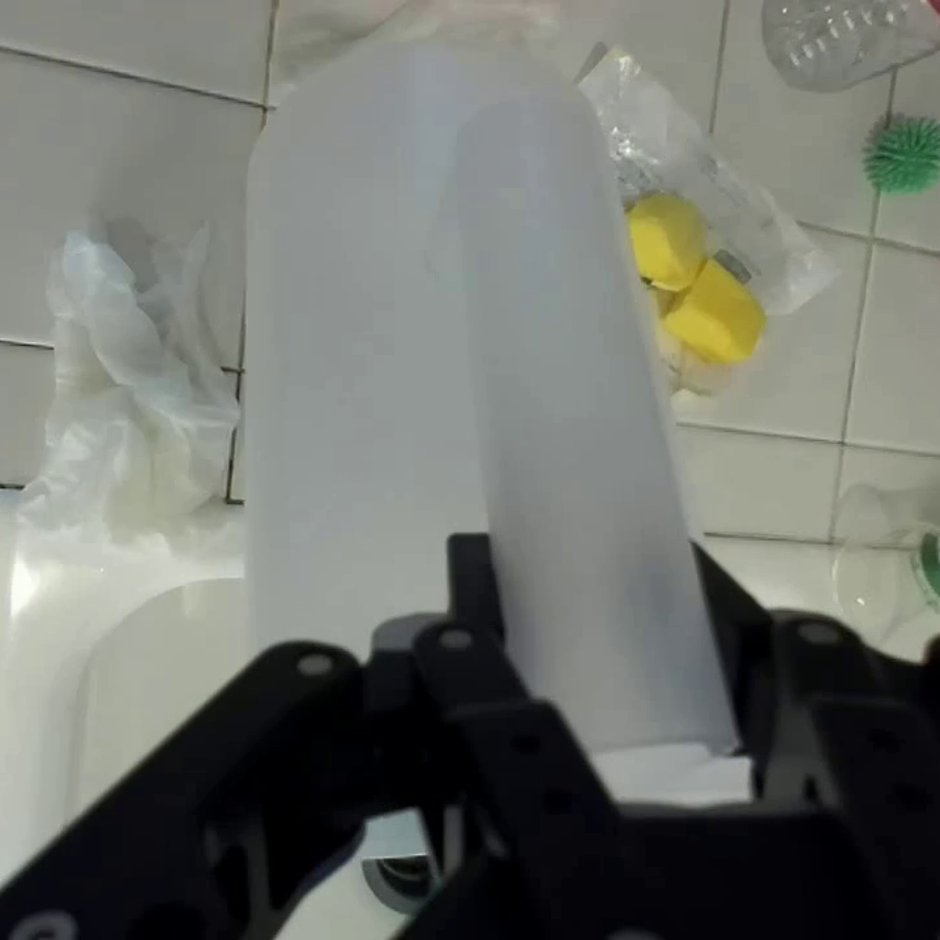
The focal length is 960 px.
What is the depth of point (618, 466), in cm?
16.0
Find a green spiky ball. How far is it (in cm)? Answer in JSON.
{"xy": [908, 148], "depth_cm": 50.6}
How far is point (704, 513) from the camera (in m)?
0.503
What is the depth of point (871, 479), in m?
0.536
